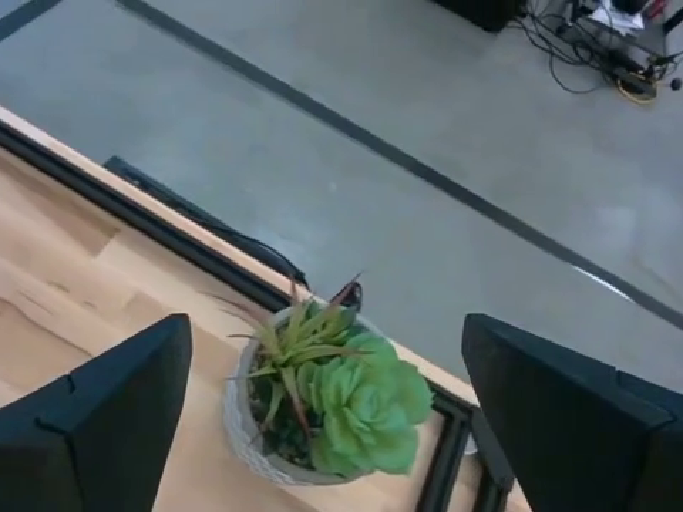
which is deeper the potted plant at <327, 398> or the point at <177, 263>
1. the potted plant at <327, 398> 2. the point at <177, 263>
2.
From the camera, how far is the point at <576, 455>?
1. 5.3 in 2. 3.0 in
2.
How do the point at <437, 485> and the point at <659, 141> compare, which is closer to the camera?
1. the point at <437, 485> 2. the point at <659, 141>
1.
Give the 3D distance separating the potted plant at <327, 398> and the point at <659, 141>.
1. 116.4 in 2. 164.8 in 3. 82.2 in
1.
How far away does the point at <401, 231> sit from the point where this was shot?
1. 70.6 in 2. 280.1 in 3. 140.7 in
1.
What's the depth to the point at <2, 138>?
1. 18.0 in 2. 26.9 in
1.
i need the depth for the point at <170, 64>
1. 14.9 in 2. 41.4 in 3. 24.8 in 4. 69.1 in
4.
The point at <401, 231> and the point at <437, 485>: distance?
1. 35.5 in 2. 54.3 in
2.
